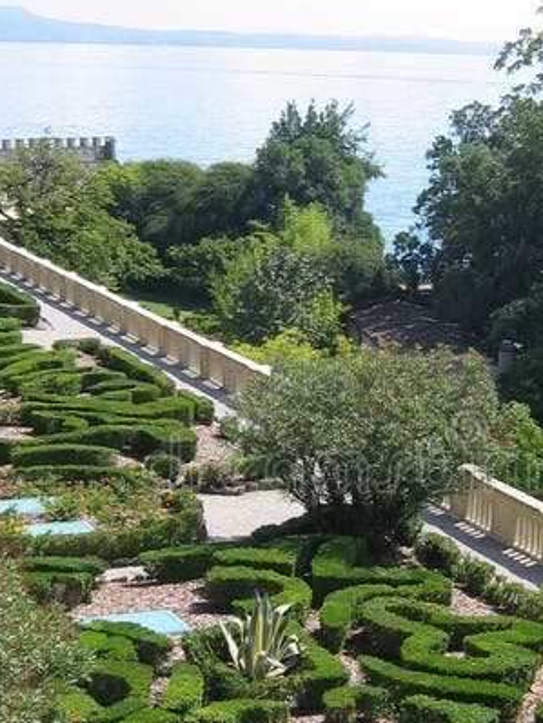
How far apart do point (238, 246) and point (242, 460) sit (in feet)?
117

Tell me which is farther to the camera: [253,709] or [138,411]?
[138,411]

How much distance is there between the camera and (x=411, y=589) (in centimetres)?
1752

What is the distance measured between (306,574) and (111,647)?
388cm

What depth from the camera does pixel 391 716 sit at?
14.5 meters

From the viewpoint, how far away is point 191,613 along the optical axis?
1736 cm

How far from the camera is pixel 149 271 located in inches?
2278

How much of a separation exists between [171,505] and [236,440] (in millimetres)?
1489

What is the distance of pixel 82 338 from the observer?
32.9 metres

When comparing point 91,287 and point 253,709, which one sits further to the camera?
point 91,287

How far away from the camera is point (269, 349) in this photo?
110 feet

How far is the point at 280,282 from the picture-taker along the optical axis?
136 feet

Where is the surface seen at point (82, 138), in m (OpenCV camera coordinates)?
(-8.98, -10.60, 77.33)

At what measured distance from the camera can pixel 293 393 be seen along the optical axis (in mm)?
19234

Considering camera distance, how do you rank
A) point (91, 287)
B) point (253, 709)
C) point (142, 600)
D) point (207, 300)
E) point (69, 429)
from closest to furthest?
1. point (253, 709)
2. point (142, 600)
3. point (69, 429)
4. point (91, 287)
5. point (207, 300)

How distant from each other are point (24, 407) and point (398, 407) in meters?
8.41

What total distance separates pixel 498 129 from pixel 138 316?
21278 mm

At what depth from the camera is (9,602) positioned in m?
9.98

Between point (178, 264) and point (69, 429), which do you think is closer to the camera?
point (69, 429)

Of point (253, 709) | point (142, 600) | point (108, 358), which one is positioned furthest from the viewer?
point (108, 358)

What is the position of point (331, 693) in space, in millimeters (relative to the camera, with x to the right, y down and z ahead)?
(548, 3052, 14463)

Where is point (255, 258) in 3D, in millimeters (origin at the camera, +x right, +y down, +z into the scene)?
(-437, -2816, 44065)

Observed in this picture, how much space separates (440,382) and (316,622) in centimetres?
383
